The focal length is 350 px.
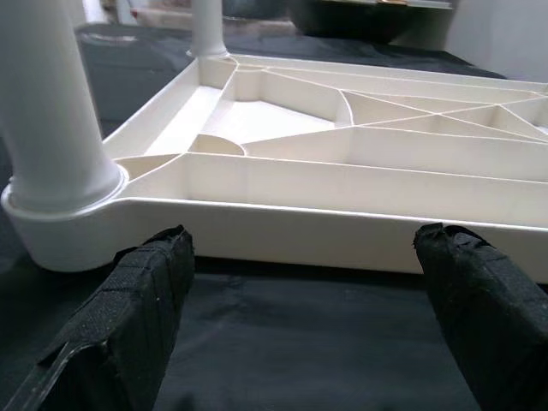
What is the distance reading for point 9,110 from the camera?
4.71 inches

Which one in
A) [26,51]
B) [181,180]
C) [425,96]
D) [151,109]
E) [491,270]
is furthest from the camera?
[425,96]

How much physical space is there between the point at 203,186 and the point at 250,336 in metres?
0.084

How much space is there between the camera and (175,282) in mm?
87

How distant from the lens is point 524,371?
0.061 metres

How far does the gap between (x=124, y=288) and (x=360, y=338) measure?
9.9 cm

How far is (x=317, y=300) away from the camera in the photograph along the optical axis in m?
0.150

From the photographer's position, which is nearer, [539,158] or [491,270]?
[491,270]

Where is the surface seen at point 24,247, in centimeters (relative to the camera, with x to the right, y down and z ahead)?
(-11.3, 1.8, 15.3)

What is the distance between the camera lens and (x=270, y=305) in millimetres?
147

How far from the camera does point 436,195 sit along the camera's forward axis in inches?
7.06

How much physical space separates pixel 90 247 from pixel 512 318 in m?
0.148

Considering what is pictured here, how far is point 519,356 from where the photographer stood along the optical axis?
0.202ft

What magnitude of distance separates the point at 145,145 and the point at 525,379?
0.232 metres

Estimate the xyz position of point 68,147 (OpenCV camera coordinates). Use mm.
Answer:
(-81, -23, 133)

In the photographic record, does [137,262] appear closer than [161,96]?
Yes

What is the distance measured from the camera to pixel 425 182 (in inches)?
6.94

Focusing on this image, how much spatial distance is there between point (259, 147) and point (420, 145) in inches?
4.11

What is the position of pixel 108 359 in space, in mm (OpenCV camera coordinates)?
(-28, 26, 58)

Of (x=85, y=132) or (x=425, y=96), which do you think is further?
(x=425, y=96)

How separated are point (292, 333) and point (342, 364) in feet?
0.071

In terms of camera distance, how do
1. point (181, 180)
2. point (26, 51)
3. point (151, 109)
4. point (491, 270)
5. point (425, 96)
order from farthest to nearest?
point (425, 96), point (151, 109), point (181, 180), point (26, 51), point (491, 270)

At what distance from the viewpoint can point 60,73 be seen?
12.1cm
